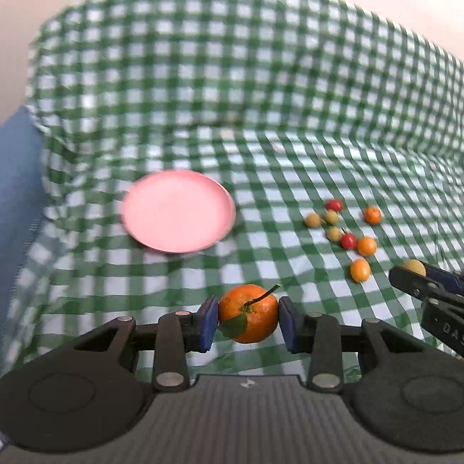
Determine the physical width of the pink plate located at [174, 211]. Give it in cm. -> 20.3
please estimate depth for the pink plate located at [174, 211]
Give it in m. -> 0.466
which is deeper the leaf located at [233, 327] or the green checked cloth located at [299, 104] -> green checked cloth
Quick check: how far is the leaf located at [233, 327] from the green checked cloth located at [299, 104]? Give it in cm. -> 68.3
